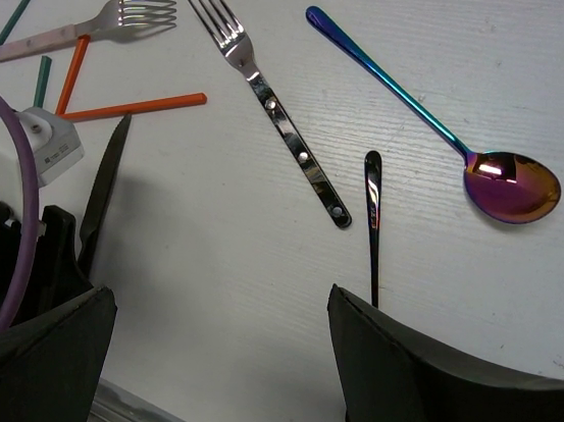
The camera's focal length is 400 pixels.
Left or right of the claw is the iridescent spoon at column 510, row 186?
right
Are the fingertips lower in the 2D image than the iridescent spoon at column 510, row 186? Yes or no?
Yes
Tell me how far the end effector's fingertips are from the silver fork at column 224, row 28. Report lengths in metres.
0.254
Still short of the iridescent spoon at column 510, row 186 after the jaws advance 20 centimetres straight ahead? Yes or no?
No
